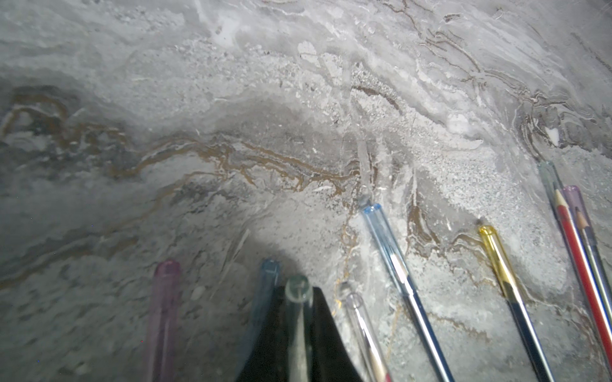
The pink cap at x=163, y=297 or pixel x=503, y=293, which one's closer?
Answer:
the pink cap at x=163, y=297
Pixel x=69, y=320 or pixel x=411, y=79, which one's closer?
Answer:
pixel x=69, y=320
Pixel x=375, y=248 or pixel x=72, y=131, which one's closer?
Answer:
pixel x=72, y=131
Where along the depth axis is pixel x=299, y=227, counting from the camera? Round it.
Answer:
4 inches
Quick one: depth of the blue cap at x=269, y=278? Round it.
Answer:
4 inches
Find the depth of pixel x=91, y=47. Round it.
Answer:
3 inches
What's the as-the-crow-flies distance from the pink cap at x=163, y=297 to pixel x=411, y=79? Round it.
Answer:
7 inches
